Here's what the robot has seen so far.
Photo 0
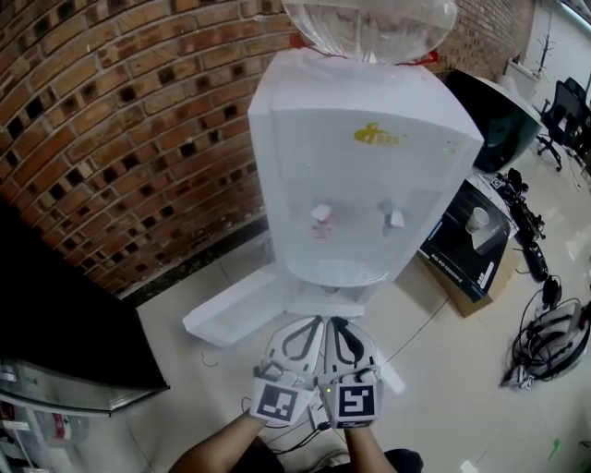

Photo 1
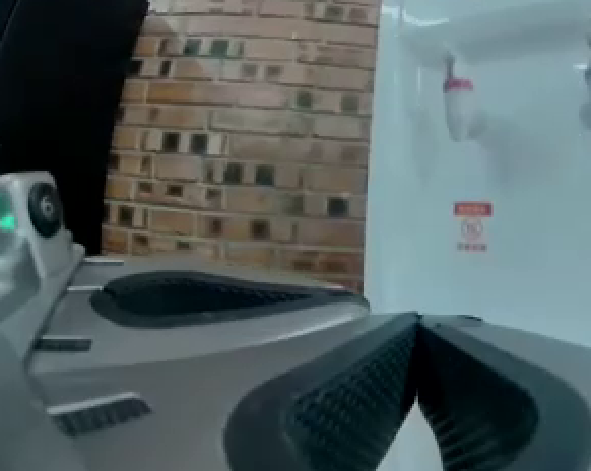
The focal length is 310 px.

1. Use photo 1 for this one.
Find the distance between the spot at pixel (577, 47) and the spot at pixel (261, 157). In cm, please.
62.5 centimeters
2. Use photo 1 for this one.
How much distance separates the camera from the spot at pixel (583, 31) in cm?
12.3 centimeters
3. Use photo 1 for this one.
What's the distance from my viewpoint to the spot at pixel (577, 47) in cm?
13.4 centimeters
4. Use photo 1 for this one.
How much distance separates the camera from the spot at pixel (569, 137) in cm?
15.5 centimeters
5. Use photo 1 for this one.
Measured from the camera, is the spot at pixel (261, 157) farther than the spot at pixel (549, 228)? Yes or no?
Yes
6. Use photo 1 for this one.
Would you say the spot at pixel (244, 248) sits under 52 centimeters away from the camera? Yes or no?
No
